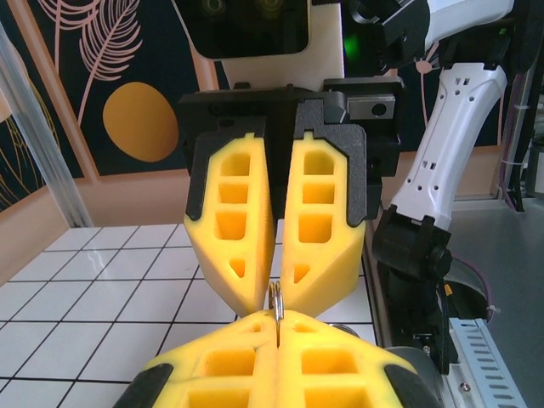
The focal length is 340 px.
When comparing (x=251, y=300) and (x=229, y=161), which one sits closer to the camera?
(x=251, y=300)

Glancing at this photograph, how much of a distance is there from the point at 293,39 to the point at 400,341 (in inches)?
16.43

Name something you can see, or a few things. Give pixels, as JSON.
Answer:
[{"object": "keyring", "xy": [277, 297]}]

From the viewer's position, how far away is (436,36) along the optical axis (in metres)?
0.297

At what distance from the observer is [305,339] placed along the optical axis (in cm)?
7.4

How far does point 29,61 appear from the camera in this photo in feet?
2.354

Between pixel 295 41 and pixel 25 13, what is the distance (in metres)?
0.815

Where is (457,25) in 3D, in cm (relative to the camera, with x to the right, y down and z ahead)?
(17.4, -16.8, 31.0)

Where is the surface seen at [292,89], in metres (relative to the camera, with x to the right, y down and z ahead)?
(0.010, -0.051, 0.148)

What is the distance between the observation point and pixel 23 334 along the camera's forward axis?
53.6cm

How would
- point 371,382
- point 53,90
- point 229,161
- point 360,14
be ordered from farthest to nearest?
point 53,90
point 360,14
point 229,161
point 371,382

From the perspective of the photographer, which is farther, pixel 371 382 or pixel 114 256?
pixel 114 256

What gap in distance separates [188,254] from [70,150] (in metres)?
0.421

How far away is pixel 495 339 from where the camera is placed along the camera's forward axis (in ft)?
1.372

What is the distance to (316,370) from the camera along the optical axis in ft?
0.242

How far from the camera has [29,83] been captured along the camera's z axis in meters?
0.737

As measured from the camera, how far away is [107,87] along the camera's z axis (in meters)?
0.724

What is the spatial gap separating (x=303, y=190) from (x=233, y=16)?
0.064 m
